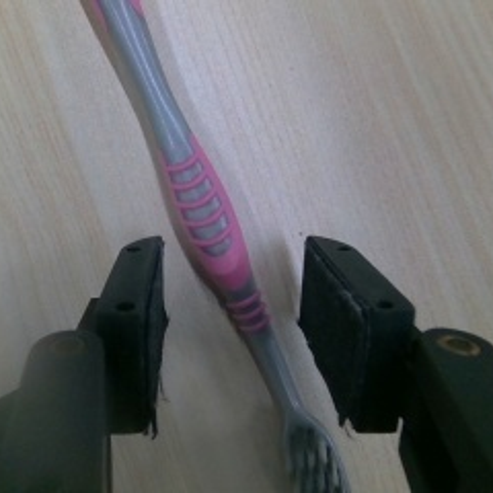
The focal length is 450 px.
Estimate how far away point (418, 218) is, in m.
0.12
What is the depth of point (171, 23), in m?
0.12
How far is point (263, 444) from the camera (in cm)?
11.9
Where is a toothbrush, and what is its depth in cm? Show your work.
Location: (206, 218)
Endpoints: (189, 258), (241, 235)
Apparent span = √((241 − 189)² + (258 − 235)²) = 57 px
Physical span ≈ 1.5 cm
Distance from the camera = focal length × physical span / apparent span = 450 × 1.5 / 57 = 11.8 cm
